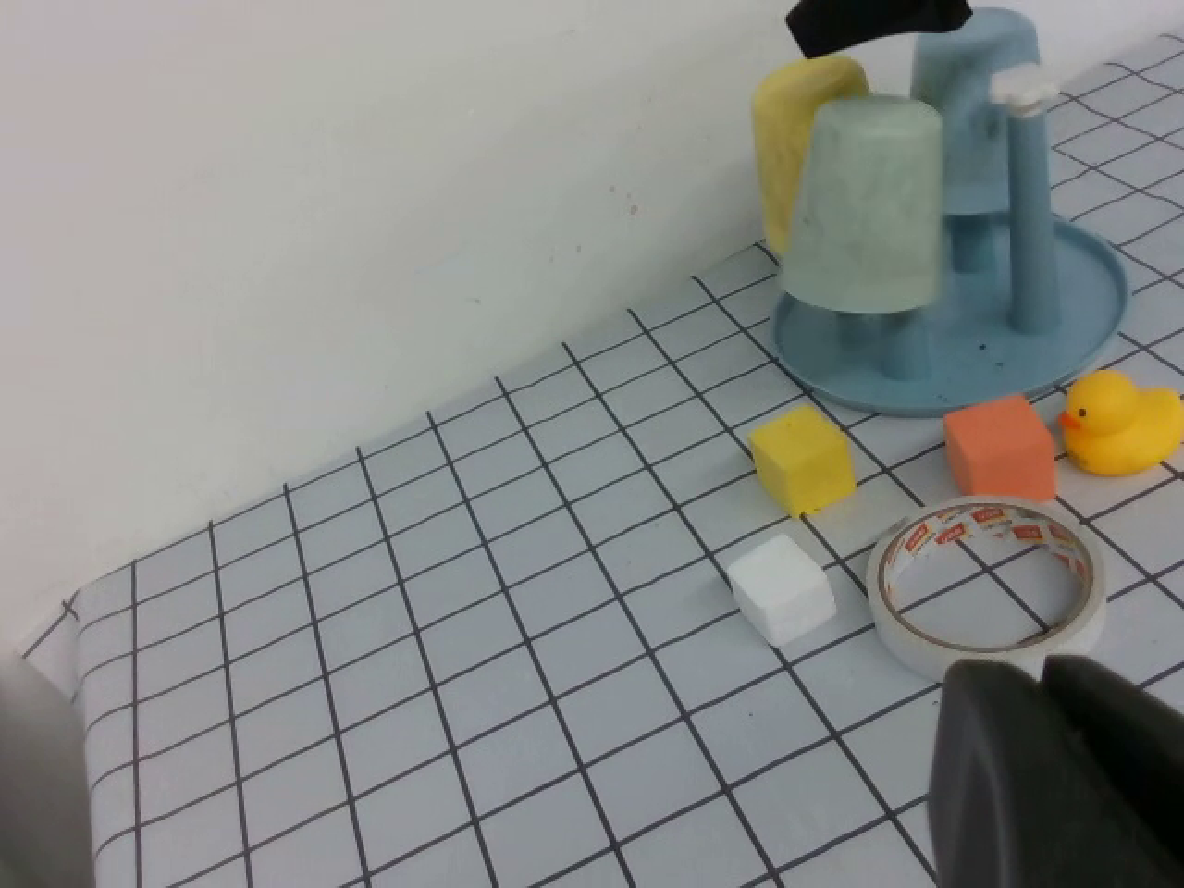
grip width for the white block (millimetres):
37
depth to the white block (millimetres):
471
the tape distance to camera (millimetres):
496
